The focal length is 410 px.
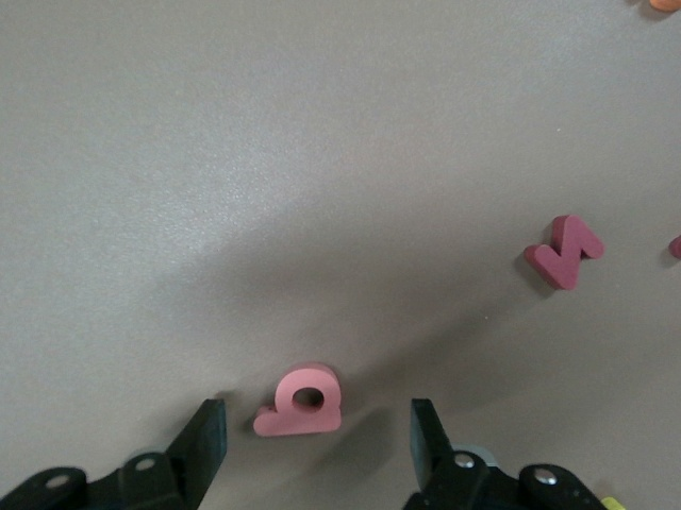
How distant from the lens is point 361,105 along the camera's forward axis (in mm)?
158

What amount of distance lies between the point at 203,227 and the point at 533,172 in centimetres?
13.2

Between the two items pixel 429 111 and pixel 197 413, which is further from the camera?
pixel 429 111

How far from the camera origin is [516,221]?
0.547 ft

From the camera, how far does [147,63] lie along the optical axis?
0.15 meters

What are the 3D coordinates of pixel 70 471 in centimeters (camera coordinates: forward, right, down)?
(10.5, -7.0, 5.4)

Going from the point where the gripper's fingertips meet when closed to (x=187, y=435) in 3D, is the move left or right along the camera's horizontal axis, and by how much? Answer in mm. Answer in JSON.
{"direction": "left", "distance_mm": 38}

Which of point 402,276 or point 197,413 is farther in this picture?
point 402,276

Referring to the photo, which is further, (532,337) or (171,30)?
(532,337)

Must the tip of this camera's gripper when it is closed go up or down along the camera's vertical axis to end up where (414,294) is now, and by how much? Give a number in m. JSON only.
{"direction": "up", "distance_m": 0.048}

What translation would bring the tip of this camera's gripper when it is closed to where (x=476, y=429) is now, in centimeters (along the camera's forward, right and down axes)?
(0.5, 6.5, 0.8)

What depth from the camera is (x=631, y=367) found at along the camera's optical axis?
6.89 inches

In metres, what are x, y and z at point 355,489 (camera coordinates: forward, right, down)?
(0.165, 0.005, 0.093)

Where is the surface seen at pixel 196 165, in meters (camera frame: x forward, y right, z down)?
(0.153, -0.055, -0.035)

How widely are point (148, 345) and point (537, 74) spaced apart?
18.6cm

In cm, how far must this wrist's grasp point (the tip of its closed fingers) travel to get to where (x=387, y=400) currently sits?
2.9

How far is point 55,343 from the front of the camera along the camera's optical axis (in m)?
0.15

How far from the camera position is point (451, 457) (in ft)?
0.37

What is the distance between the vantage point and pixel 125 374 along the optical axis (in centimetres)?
15.3

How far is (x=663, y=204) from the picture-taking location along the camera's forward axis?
0.17 meters

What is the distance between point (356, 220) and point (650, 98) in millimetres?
134

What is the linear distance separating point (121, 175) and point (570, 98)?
178mm

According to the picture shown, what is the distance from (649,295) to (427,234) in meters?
0.10

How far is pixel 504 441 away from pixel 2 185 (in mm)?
216

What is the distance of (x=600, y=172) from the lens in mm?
169
